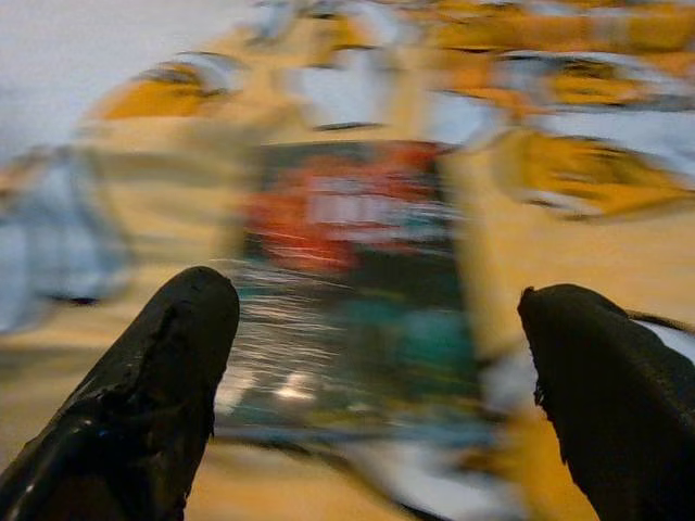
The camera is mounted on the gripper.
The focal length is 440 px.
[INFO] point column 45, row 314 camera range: 9.8 inches
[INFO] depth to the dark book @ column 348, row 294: 9.4 inches
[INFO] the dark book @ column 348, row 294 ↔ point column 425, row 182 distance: 4.1 inches
